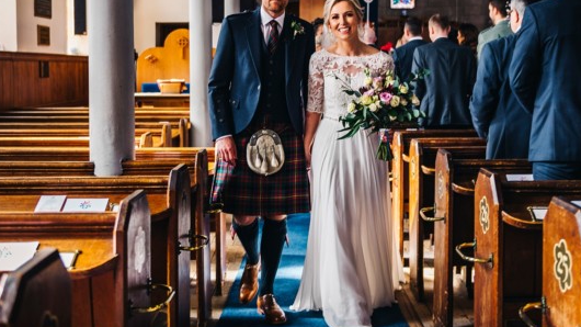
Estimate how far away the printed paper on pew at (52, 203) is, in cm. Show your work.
Edge pixels: (35, 204), (64, 204)
True size ≈ 11.6 cm
Apparent size = 64 - 35 = 29 px
Focal length ≈ 630 px
Depth = focal length * true size / apparent size = 630 * 11.6 / 29 = 252.0 cm
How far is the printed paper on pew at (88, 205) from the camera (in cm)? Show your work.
Edge pixels: (64, 205), (108, 205)
True size ≈ 18.0 cm
Apparent size = 108 - 64 = 44 px
Depth = focal length * true size / apparent size = 630 * 18.0 / 44 = 257.7 cm
